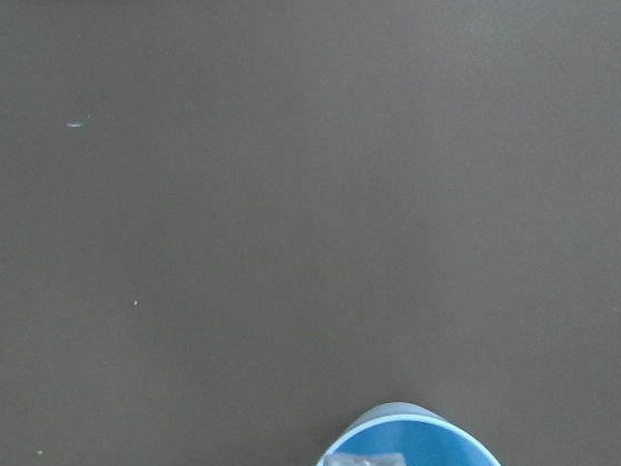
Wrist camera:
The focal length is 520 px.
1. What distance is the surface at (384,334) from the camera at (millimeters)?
Around 270 mm.
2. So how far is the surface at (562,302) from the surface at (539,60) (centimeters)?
Around 13 cm.
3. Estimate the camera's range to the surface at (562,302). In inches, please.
Around 10 in.
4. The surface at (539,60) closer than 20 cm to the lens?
No.
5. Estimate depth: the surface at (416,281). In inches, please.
Around 11 in.
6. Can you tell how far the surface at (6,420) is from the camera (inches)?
Around 11 in.
